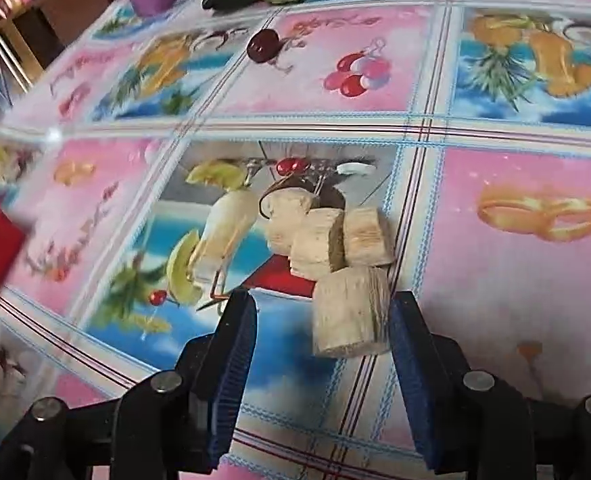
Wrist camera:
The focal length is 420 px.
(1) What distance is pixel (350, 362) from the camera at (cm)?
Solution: roughly 13.9 cm
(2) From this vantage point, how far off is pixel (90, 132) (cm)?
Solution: roughly 29.5 cm
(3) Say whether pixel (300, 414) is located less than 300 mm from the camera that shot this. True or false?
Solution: true
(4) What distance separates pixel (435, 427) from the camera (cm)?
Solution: roughly 7.2 cm
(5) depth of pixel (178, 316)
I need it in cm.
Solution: roughly 17.2 cm
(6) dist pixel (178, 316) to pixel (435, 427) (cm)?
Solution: roughly 12.6 cm
